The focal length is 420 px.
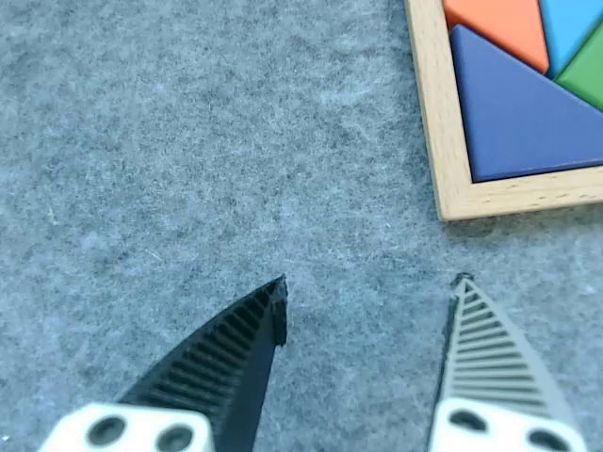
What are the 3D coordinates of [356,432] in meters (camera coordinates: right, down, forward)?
(0.016, 0.061, 0.126)

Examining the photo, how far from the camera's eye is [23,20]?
15.9 centimetres

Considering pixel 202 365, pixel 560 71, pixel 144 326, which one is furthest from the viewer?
pixel 144 326

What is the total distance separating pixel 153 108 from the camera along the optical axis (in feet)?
0.477

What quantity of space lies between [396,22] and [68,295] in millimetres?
141

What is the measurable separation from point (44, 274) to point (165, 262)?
0.044 m

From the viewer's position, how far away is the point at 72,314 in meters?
0.144

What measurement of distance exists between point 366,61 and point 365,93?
0.034ft

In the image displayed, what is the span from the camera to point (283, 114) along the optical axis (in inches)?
5.46

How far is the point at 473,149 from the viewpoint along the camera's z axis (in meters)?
0.121

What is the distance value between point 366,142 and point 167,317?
8.6 centimetres

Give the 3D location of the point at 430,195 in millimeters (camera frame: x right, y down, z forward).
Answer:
(39, -9, 130)

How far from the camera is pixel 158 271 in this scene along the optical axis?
0.463 feet

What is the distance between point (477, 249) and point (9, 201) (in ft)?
0.522

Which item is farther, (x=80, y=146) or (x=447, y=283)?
(x=80, y=146)

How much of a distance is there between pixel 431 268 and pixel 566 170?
1.78 inches

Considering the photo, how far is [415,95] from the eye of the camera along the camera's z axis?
0.133m

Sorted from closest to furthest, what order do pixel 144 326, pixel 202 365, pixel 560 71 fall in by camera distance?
pixel 202 365, pixel 560 71, pixel 144 326

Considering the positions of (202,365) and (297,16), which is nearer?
(202,365)

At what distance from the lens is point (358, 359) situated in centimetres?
12.8

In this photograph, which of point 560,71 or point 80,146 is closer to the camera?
point 560,71

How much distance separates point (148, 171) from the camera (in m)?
0.144

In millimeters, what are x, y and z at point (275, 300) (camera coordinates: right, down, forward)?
(-7, 20, 113)
